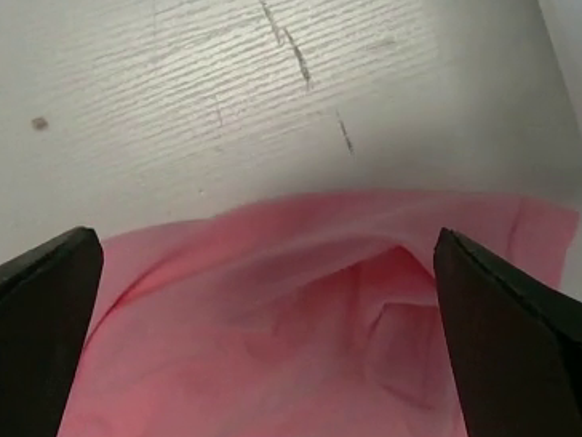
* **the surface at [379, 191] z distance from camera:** 9.9 in
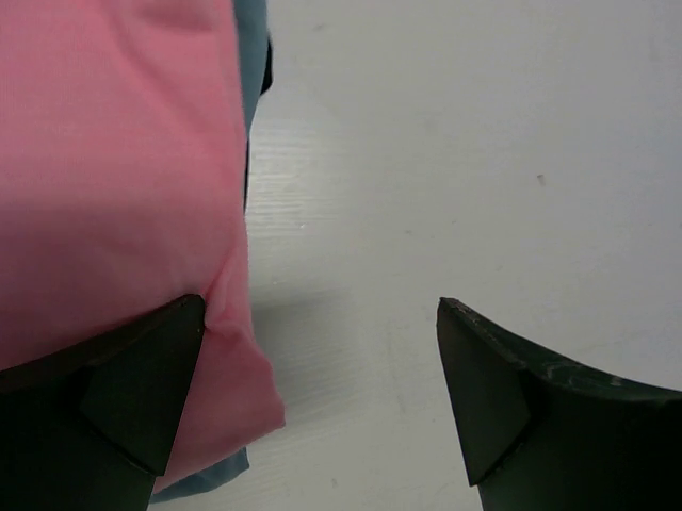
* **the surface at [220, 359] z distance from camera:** 6.0 in
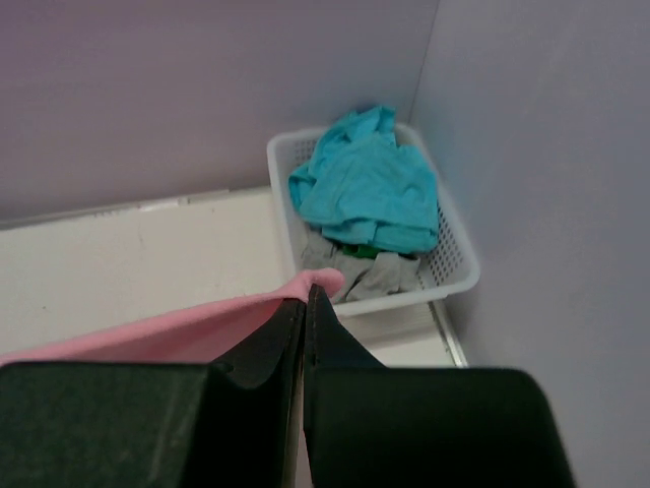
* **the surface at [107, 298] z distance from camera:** 24.6 in
